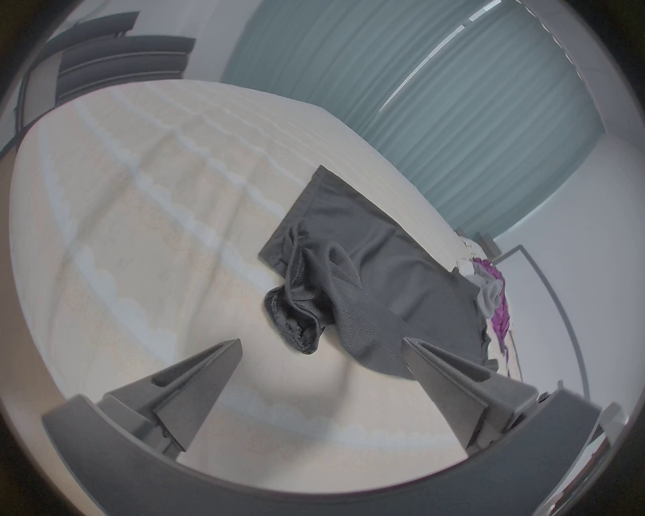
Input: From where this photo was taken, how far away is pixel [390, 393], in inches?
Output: That's 5.1 inches.
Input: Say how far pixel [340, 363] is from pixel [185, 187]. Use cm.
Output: ~19.9 centimetres
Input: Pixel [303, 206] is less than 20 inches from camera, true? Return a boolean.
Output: True
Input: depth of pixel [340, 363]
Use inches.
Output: Looks like 4.9 inches.
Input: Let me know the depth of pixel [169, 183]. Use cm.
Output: 11.6 centimetres.
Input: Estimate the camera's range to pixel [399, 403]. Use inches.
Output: 5.1 inches or so.
